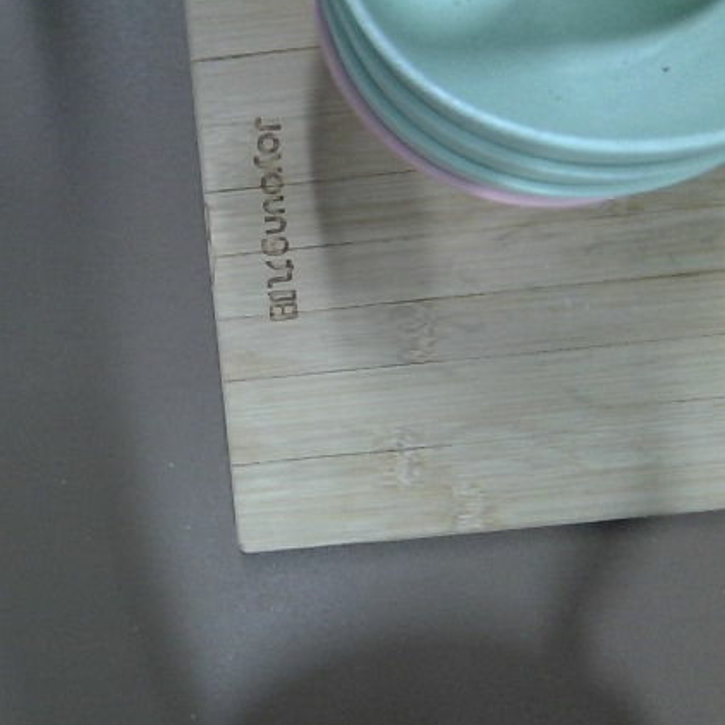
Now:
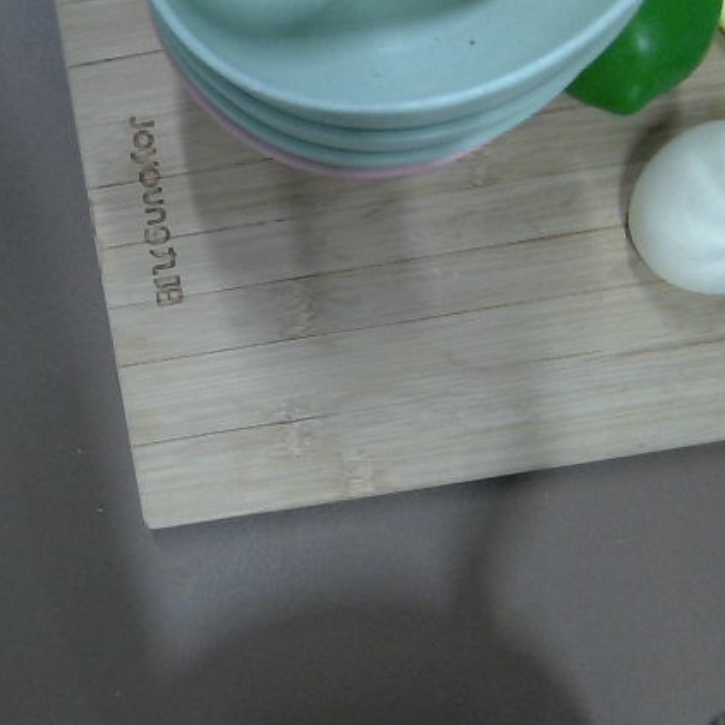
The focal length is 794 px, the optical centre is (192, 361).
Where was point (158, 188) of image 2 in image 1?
[280, 196]
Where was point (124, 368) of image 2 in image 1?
[230, 383]
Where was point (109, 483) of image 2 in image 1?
[199, 500]
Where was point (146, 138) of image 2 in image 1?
[272, 142]
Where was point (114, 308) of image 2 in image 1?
[223, 320]
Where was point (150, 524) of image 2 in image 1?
[245, 547]
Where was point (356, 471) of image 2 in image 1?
[466, 506]
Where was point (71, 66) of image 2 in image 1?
[196, 60]
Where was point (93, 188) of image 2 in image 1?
[211, 191]
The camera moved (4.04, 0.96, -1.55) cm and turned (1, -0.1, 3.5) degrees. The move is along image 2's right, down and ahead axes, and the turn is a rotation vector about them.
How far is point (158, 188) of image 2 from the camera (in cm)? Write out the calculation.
Same point in image 1: (280, 196)
Lens distortion: small
With the camera's turn undone = (280, 196) rotated by (-1, 0.1, -3.5) degrees = (271, 205)
Parallax in x = 271 - 158 = 113 px
Pixels from centre = 271 - 192 = 79 px
Depth = (focal length × move right - pixels from centre × move ahead) / parallax = (794 × 4.04 - 79 × (-1.55)) / 113 = (3207.76 - (-122.45)) / 113 = 3330.21 / 113 = 29.5 cm
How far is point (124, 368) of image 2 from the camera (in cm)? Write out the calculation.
Same point in image 1: (230, 383)
Lens distortion: small
With the camera's turn undone = (230, 383) rotated by (-1, 0.1, -3.5) degrees = (233, 394)
Parallax in x = 233 - 124 = 109 px
Pixels from centre = 233 - 192 = 41 px
Depth = (focal length × move right - pixels from centre × move ahead) / parallax = (794 × 4.04 - 41 × (-1.55)) / 109 = (3207.76 - (-63.55)) / 109 = 3271.31 / 109 = 30.0 cm
